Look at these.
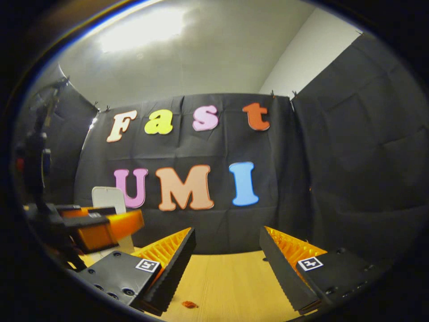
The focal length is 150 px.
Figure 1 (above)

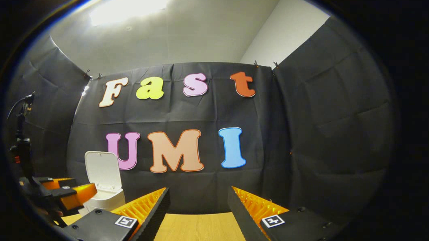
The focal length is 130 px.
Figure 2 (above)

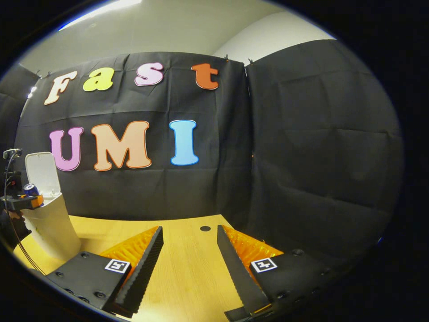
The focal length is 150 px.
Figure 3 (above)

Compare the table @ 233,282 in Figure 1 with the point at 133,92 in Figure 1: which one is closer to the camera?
It's the table @ 233,282 in Figure 1.
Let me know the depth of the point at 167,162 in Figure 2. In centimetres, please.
Somewhere near 82.8 cm.
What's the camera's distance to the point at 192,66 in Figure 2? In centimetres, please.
Roughly 124.3 cm.
